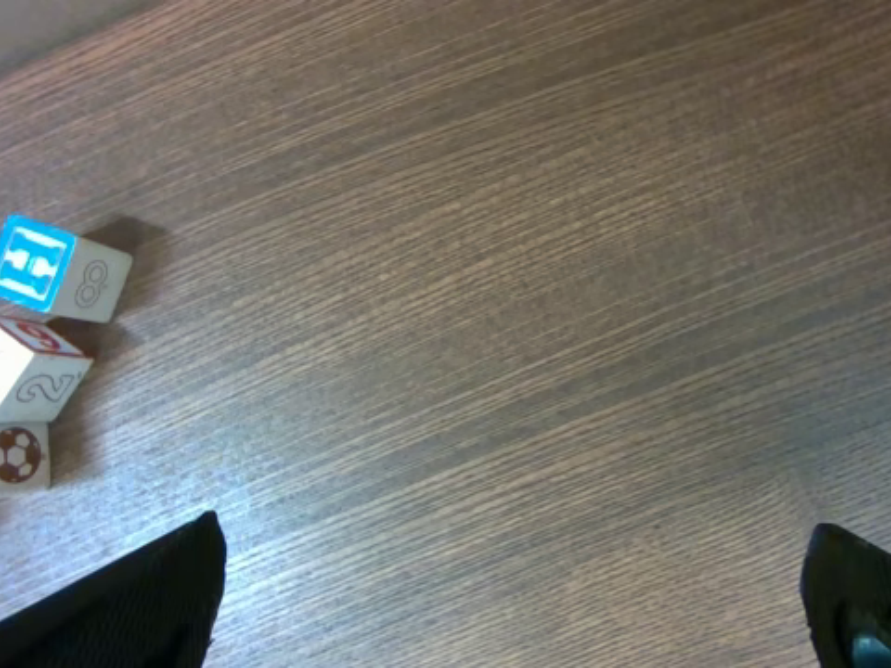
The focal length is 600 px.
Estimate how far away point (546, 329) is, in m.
0.229
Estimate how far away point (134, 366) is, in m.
0.241
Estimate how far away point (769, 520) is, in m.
0.214
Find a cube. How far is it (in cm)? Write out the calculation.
Position in the image: (56, 271)
Opposite edges: (42, 311), (70, 234)
Size in pixels = sqrt((70 - 42)**2 + (311 - 234)**2) = 82 px
Physical size ~ 2.9 cm
Distance from the camera = focal length * physical size / size in pixels = 600 * 2.9 / 82 = 21.2 cm
